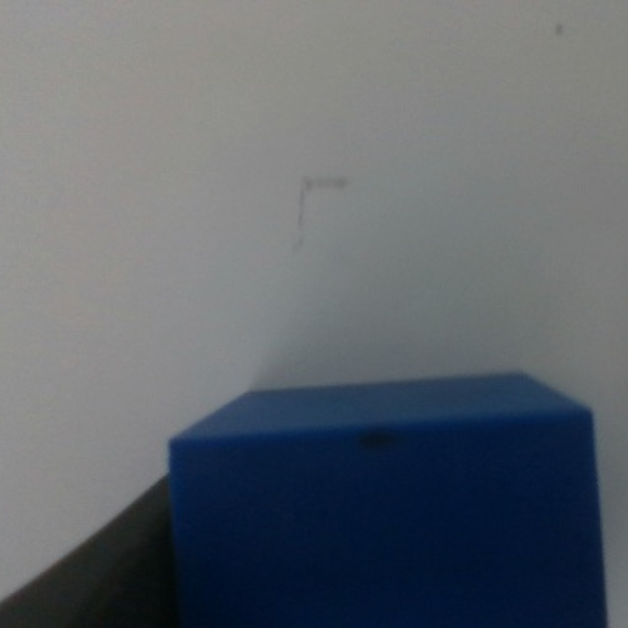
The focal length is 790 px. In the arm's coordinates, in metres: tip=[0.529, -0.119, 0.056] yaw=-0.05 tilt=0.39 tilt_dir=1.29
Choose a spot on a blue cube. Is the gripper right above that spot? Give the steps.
Blue cube: at (389, 508)
Going straight down, the gripper lands at: (447, 520)
Gap right in the picture ≈ -0.010 m
Gap up in the picture ≈ 0.007 m
Picture right, in the arm's axes = (cos(yaw), sin(yaw)) = (cos(-0.05), sin(-0.05)) = (0.999, -0.050)
Picture up, in the arm's axes = (-sin(yaw), cos(yaw)) = (0.050, 0.999)
Move = gap right * picture right + gap up * picture up = -0.010 * (0.999, -0.050) + 0.007 * (0.050, 0.999) = (-0.010, 0.007) m
Goal = tip + move = (0.529, -0.119) + (-0.010, 0.007) = (0.519, -0.112) m
Length of the move = sqrt((-0.010)^2 + 0.007^2) = 0.012 m
Lined up (within 0.02 m)? 0.012 < 0.02, so yes
